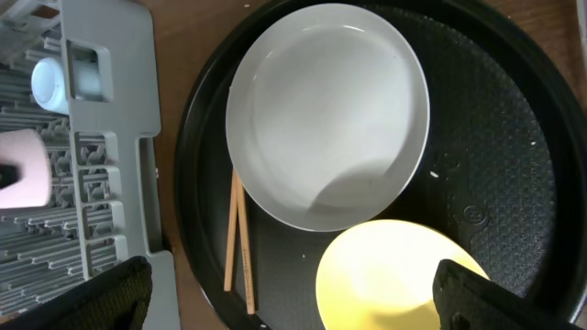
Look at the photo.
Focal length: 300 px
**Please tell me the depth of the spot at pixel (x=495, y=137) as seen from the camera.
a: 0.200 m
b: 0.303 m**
a: 0.200 m

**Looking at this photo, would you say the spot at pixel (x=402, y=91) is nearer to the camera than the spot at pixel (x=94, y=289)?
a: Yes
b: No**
b: No

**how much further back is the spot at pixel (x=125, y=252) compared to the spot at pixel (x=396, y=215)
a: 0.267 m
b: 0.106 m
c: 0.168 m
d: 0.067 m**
b: 0.106 m

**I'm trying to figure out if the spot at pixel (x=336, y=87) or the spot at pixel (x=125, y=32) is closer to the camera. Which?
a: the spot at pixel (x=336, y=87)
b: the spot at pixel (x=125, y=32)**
a: the spot at pixel (x=336, y=87)

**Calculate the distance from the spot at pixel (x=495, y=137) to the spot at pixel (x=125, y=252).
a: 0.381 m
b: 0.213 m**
a: 0.381 m

